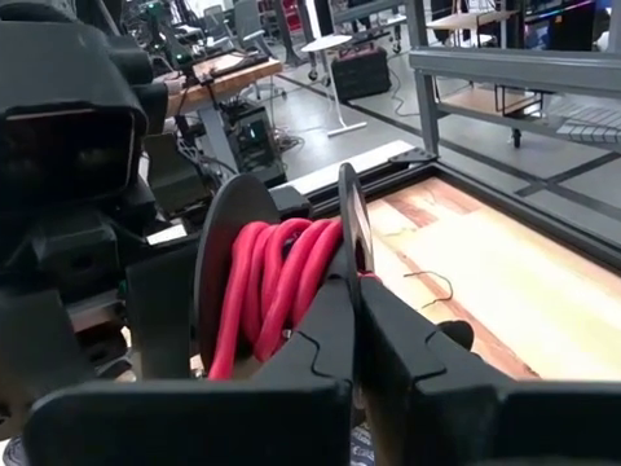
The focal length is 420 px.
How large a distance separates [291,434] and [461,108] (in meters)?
2.054

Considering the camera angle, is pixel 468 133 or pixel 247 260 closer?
pixel 247 260

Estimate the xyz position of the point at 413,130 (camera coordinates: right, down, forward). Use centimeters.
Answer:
(74.3, -74.4, 301.7)

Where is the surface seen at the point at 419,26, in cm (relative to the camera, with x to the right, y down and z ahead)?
(48.8, -92.1, 185.2)

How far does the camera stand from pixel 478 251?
0.487 m

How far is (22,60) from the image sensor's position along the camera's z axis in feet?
0.354

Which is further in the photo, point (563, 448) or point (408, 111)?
point (408, 111)

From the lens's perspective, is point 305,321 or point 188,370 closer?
point 305,321

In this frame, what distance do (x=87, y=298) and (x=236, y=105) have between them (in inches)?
97.98

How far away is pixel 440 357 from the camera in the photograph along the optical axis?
6.5 cm

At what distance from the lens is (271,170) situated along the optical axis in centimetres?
273.2

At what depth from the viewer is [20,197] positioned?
120 mm

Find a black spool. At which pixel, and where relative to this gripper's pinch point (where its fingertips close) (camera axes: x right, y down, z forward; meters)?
(221,259), offset (-0.036, -0.010, 0.011)

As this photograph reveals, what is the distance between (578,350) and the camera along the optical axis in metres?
0.348

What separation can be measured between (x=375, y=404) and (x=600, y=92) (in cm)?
145.4

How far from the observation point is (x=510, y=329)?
1.259 ft

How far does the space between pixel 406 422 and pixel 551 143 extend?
2704 mm

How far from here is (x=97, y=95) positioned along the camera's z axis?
0.110m
